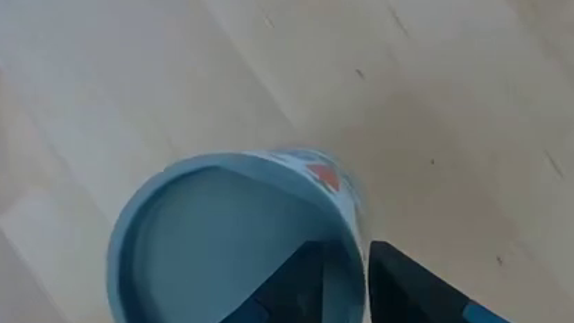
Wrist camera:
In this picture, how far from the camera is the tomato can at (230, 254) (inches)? About 4.6 inches.
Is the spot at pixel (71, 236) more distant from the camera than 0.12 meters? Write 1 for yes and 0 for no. 1
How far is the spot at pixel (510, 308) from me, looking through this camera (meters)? About 0.175 meters.
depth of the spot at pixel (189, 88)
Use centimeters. About 19.5 centimeters.
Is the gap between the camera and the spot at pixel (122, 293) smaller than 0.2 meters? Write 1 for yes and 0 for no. 1
